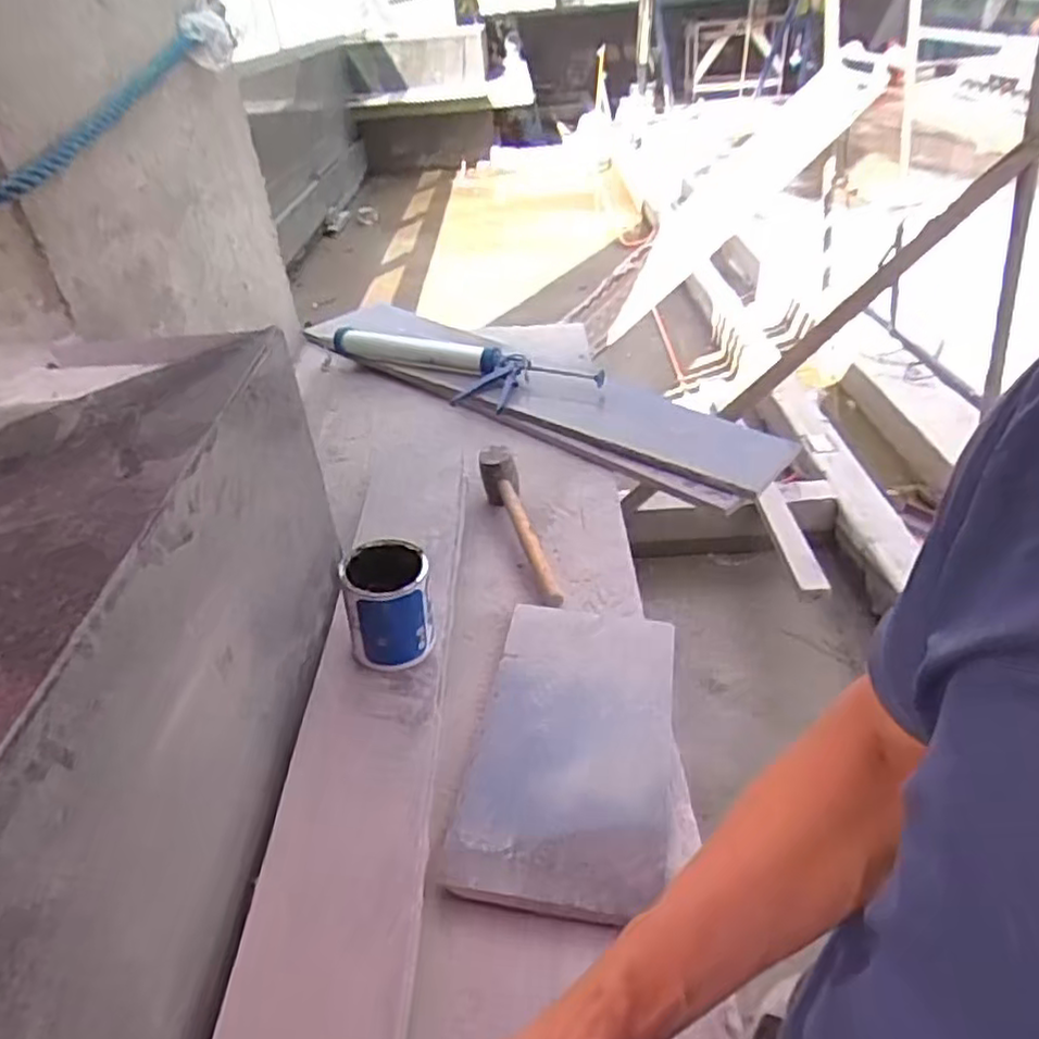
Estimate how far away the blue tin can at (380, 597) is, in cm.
87.2
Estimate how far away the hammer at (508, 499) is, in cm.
115.4
